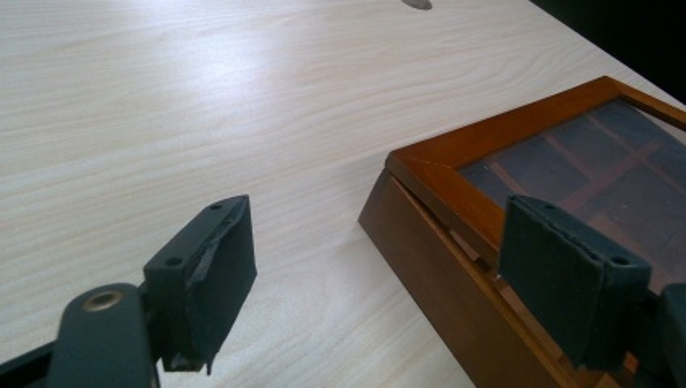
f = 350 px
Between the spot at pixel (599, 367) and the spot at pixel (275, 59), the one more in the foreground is the spot at pixel (599, 367).
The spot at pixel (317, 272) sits 194 mm from the camera.
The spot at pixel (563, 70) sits 439 mm from the camera.
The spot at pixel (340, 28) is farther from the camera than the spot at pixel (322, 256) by 164 mm.
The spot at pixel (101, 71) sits 245 mm from the camera.
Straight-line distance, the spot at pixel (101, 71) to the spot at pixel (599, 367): 308 mm.
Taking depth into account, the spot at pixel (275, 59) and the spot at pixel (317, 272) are 200 mm apart.
